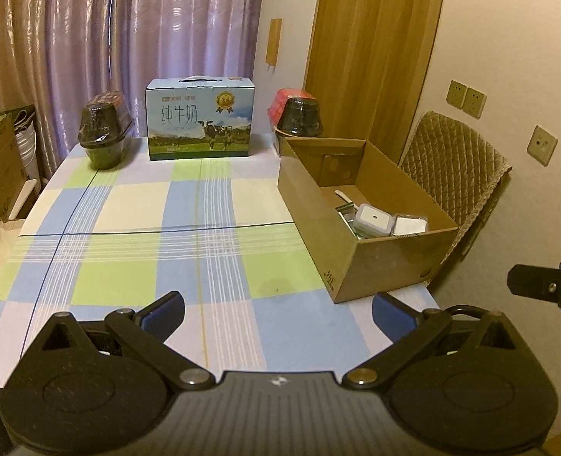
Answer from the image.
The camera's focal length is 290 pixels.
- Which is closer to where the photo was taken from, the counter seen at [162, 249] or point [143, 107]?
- Between the counter seen at [162, 249] and point [143, 107], the one more in the foreground is the counter seen at [162, 249].
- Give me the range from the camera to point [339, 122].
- The depth of point [339, 122] is 96.8 centimeters.
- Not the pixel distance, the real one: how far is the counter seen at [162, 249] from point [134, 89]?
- The actual distance between the counter seen at [162, 249] and point [134, 89] is close to 131.0 centimeters.
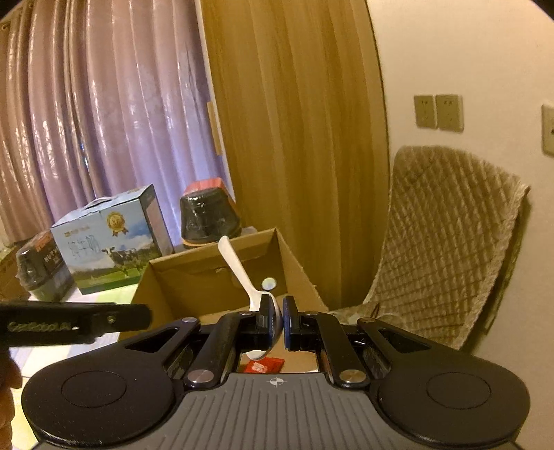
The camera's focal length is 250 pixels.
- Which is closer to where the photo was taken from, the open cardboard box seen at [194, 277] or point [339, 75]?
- Between the open cardboard box seen at [194, 277] and point [339, 75], the one more in the foreground is the open cardboard box seen at [194, 277].
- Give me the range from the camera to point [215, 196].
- The depth of point [215, 196] is 49.4 centimeters.
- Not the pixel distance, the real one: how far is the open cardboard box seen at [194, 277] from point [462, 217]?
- The actual distance between the open cardboard box seen at [194, 277] and point [462, 217] is close to 54.8 centimeters.
